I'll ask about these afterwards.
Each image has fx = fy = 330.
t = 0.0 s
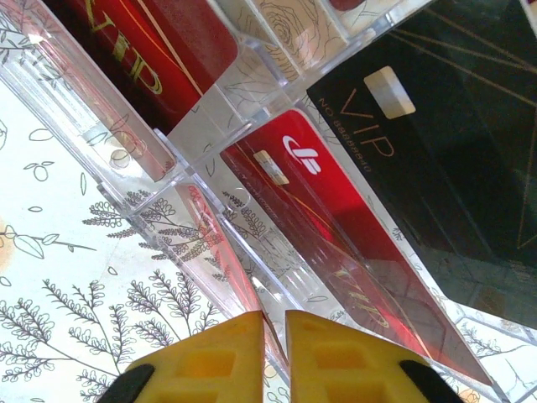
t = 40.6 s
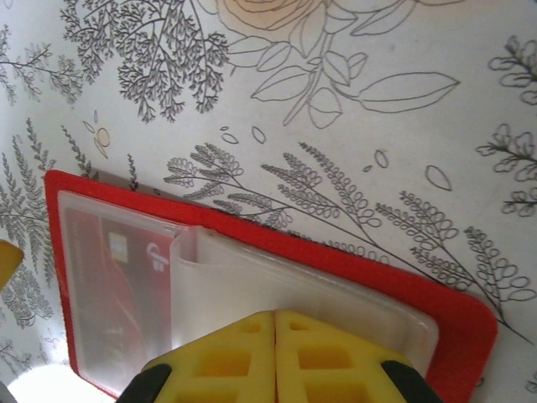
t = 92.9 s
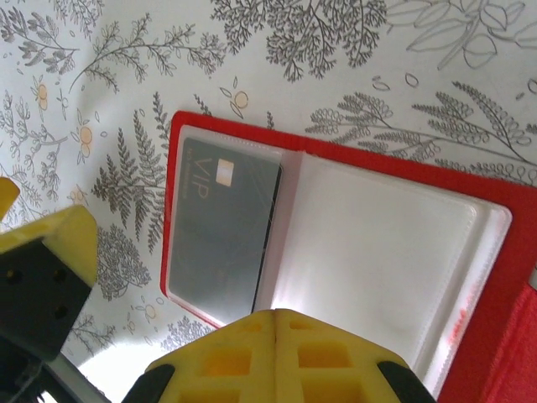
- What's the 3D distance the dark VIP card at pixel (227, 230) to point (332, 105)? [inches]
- ~2.8 inches
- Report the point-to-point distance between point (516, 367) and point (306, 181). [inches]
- ~3.7 inches
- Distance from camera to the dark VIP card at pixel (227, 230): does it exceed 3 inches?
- Yep
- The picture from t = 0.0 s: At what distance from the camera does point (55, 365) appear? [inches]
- ~5.1 inches
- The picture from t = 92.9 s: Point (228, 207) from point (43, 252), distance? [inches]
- ~3.1 inches
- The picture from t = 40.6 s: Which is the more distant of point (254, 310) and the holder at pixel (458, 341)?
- Point (254, 310)
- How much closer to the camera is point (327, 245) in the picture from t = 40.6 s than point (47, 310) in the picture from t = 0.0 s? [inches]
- 1.4 inches
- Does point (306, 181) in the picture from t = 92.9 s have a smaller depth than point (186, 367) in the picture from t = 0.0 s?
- Nope
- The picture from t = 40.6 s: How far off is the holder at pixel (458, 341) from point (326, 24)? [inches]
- ~3.2 inches
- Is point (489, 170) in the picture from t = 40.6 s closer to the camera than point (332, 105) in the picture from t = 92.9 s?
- Yep
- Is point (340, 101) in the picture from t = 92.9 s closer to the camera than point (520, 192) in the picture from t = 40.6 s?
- Nope
